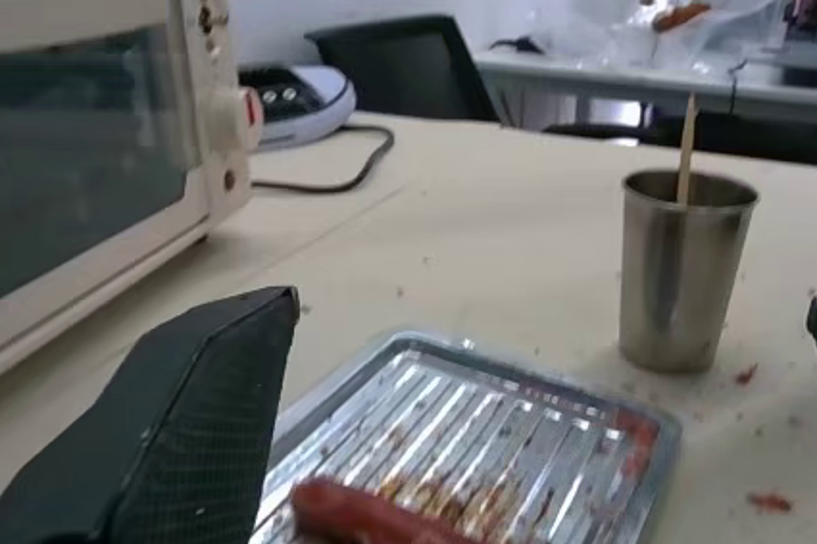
### If the tray at (548, 466) swapped spots with whatever lies at the centre of the frame, would the tray at (548, 466) head right or left? Return JSON.
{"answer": "left"}

### Would tapping the cup from the right move it closer to the middle of the image? Return JSON.
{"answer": "yes"}

### Would tapping the cup from the right move it closer to the middle of the image? Return JSON.
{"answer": "yes"}

